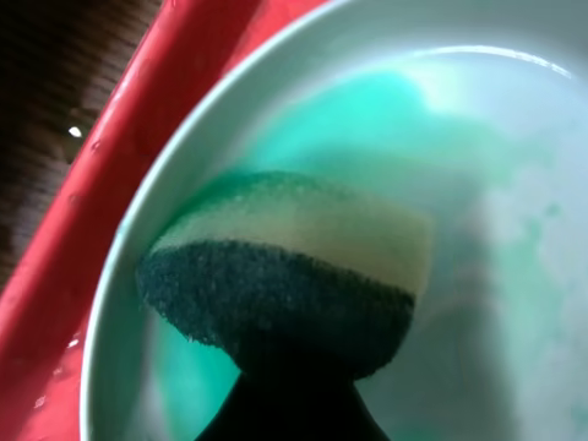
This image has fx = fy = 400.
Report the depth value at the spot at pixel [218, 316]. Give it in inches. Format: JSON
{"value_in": 2.9}

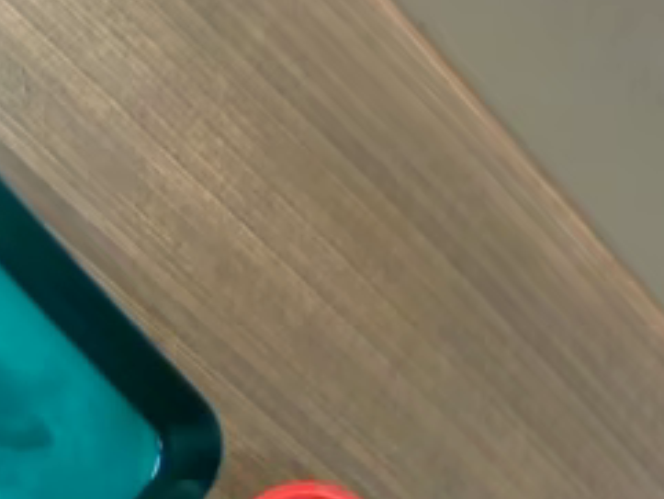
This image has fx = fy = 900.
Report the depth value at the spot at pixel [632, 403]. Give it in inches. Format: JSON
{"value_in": 21.6}

